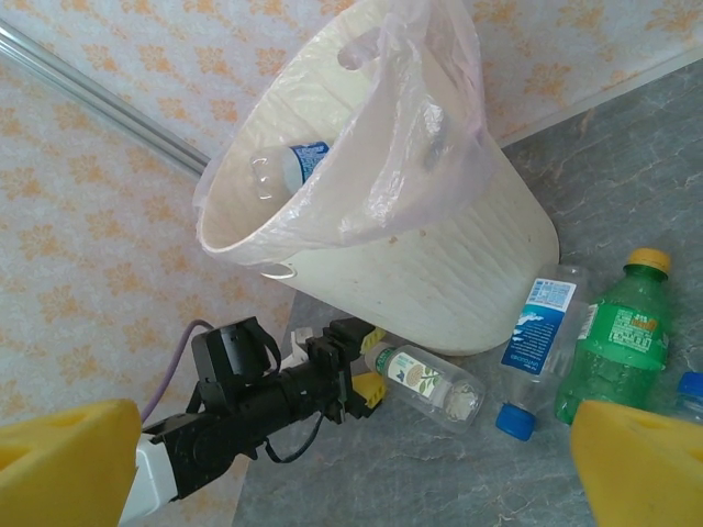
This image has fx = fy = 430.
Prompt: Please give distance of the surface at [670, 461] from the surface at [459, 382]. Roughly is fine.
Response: ~0.37 meters

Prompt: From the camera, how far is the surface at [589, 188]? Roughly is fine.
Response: ~0.47 meters

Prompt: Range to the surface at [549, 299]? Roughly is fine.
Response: ~0.39 meters

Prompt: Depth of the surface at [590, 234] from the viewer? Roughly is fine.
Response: ~0.45 meters

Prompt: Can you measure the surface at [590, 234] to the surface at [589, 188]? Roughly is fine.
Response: ~0.06 meters

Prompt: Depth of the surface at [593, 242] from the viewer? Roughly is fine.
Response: ~0.44 meters

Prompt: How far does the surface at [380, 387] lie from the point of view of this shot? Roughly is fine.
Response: ~0.53 meters

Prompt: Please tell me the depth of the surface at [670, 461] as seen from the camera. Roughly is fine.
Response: ~0.07 meters

